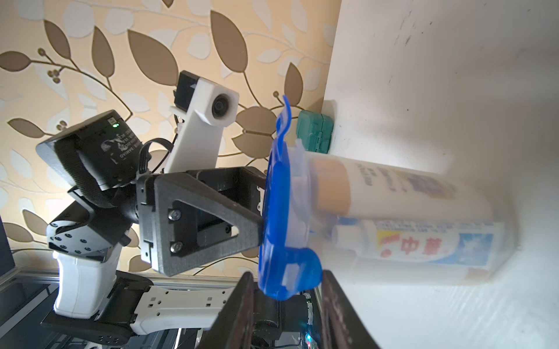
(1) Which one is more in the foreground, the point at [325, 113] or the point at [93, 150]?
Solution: The point at [93, 150]
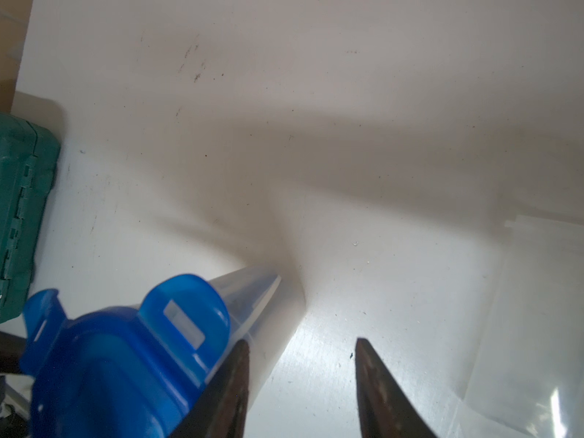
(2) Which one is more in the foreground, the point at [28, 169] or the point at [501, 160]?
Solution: The point at [501, 160]
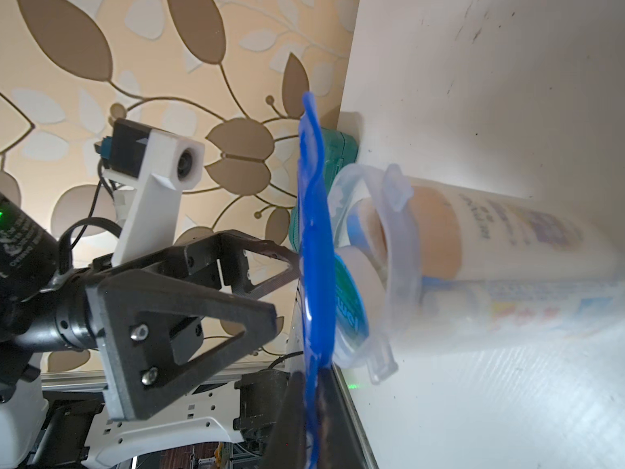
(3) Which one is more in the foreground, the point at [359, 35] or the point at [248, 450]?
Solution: The point at [248, 450]
